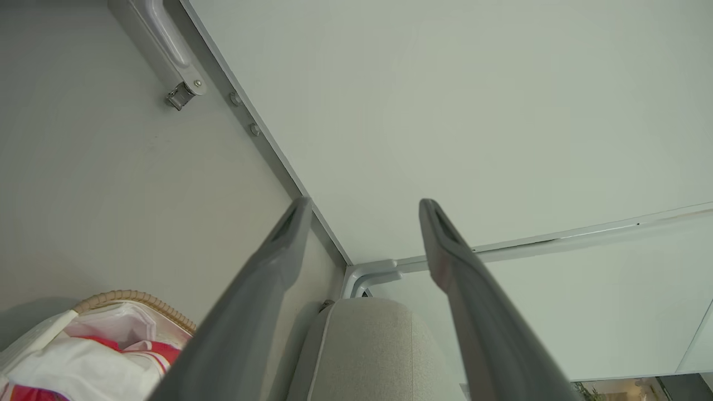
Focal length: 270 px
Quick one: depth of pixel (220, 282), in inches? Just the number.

23.9

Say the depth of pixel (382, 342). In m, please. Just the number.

0.641

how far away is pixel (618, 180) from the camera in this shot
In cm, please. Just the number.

66.3

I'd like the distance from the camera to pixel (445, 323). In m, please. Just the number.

1.158

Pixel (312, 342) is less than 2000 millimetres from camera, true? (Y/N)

Y

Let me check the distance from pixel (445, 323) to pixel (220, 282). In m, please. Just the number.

0.941

